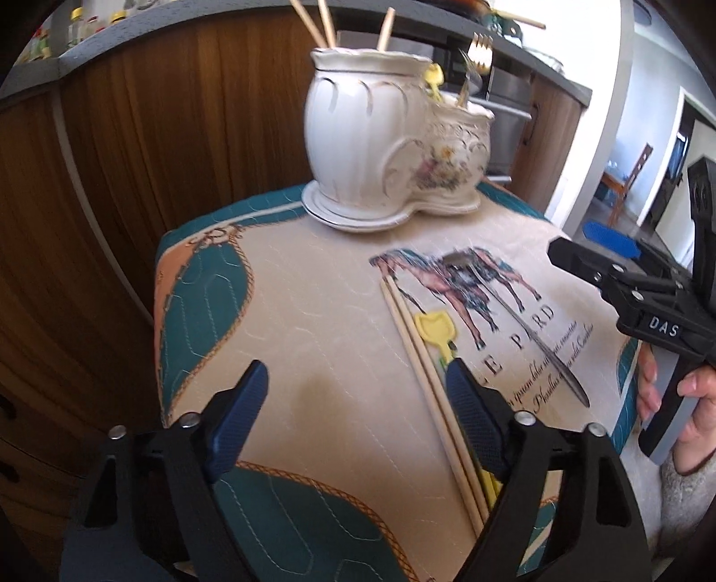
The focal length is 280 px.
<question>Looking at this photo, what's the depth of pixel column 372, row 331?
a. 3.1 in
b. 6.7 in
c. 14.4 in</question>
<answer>b.</answer>
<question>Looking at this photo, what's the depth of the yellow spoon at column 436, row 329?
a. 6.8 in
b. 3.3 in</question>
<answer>a.</answer>
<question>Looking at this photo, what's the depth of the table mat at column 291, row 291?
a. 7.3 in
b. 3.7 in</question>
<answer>a.</answer>
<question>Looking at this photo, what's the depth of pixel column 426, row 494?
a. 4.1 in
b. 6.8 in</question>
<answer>a.</answer>
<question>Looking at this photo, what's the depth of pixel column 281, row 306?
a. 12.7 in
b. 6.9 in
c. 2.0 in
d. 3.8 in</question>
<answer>b.</answer>
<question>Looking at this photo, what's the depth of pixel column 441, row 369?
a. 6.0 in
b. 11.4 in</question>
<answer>a.</answer>
